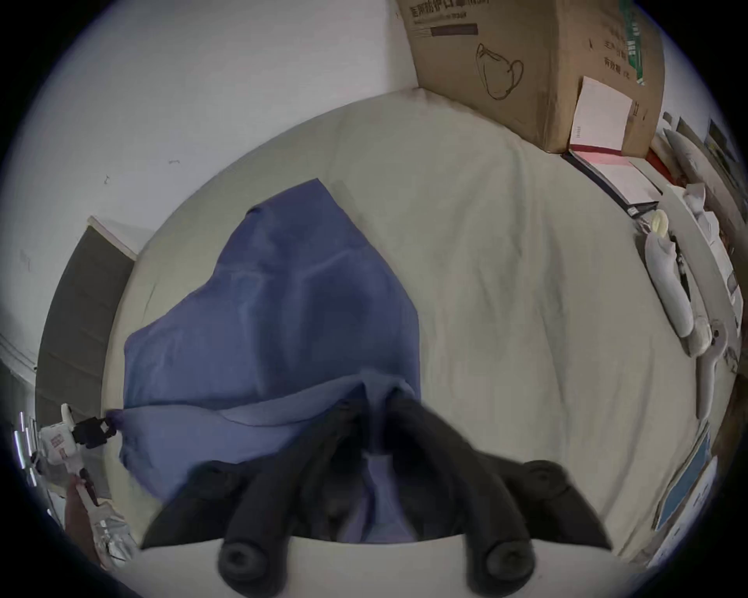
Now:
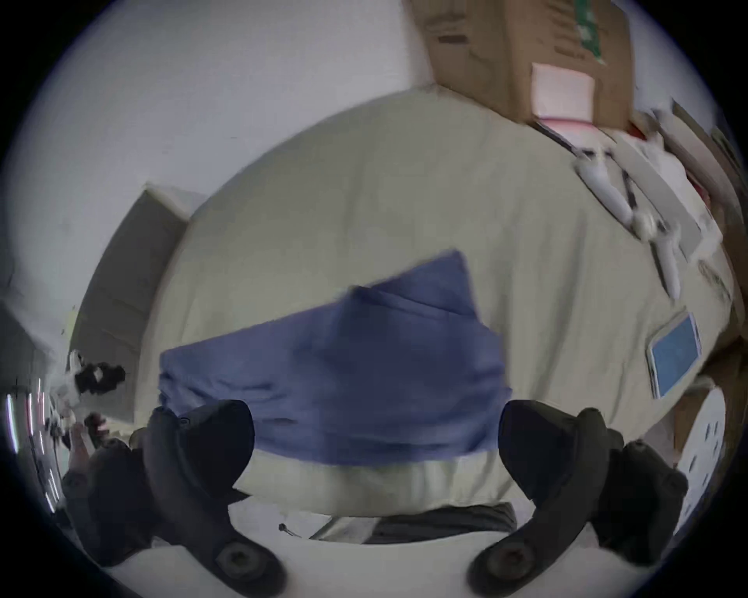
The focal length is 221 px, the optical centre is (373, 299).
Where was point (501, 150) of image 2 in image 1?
[550, 205]
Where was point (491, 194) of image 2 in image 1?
[554, 328]
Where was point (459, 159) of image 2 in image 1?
[486, 224]
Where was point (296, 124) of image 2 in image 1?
[245, 142]
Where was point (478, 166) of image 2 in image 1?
[524, 246]
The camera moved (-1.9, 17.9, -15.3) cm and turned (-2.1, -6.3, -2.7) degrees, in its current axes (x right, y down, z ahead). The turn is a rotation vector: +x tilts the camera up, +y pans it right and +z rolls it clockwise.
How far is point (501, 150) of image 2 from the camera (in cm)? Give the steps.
Match in image 1: (550, 205)
Lens distortion: too large to triangulate
Depth ≈ 30.9 cm
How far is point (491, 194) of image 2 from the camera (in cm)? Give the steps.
Match in image 1: (554, 328)
Lens distortion: too large to triangulate
Depth ≈ 27.3 cm
